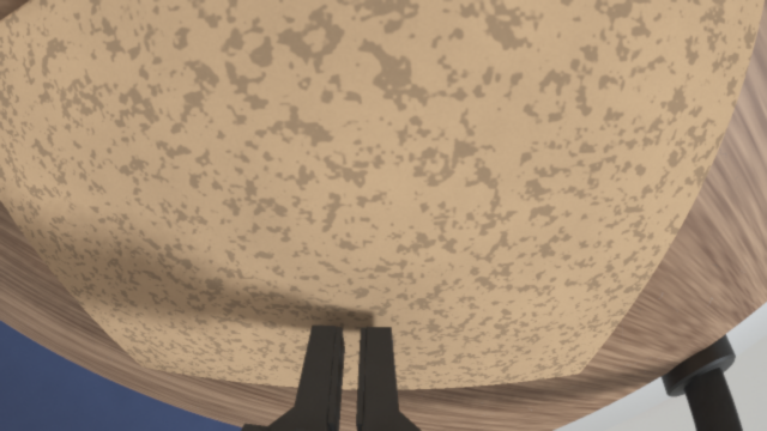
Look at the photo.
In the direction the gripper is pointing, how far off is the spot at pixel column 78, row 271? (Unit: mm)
Close to 7 mm.

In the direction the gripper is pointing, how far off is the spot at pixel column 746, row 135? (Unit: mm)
Close to 41 mm.

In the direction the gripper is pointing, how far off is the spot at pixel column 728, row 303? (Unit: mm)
Close to 45 mm.

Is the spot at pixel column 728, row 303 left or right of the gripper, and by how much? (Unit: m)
It's 0.288 m right.

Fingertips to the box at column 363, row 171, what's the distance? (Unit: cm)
My estimate: 6.5 cm.

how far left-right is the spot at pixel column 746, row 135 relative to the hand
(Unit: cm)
From here, 17.7 cm right.

